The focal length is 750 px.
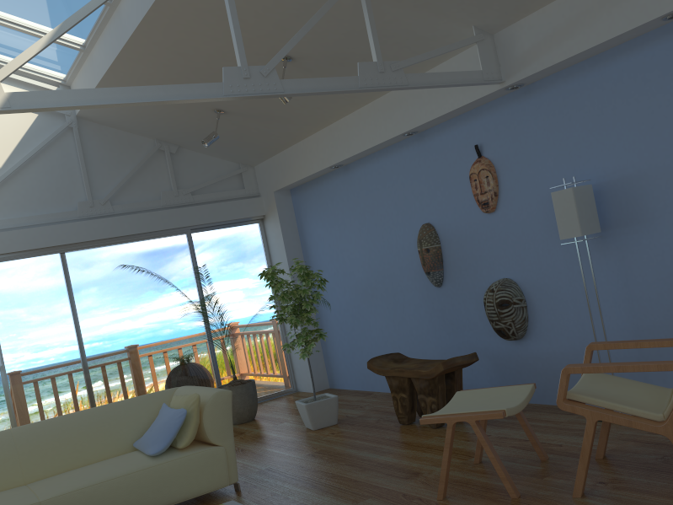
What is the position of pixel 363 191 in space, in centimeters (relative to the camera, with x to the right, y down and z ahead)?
(25, -56, 691)

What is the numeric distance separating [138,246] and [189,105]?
165 centimetres

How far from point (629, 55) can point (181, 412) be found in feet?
11.1

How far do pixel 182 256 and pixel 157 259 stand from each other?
10.6 inches

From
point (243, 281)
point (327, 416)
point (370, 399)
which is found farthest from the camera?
point (243, 281)

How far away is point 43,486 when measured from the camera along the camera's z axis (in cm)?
428

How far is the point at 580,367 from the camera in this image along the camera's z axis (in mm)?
3332

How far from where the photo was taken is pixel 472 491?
377 cm

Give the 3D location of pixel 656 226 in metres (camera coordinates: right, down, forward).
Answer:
(1.86, -0.15, 4.34)

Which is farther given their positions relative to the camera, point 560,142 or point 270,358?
point 270,358

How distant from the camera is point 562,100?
479cm

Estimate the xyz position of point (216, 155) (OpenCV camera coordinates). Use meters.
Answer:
(-1.30, -1.05, 8.13)

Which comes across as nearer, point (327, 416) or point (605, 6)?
point (605, 6)

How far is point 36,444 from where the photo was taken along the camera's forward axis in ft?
15.3

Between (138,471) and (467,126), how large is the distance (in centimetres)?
332

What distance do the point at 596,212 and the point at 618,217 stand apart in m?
0.13

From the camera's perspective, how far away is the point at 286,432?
6.19 meters

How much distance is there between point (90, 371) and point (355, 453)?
11.0 feet

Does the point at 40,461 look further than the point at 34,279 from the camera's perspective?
No

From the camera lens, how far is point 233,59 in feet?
19.0

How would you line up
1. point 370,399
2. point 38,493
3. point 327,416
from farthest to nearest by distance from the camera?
point 370,399 > point 327,416 > point 38,493

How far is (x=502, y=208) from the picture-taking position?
17.7 ft

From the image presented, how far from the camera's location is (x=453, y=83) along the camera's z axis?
185 inches
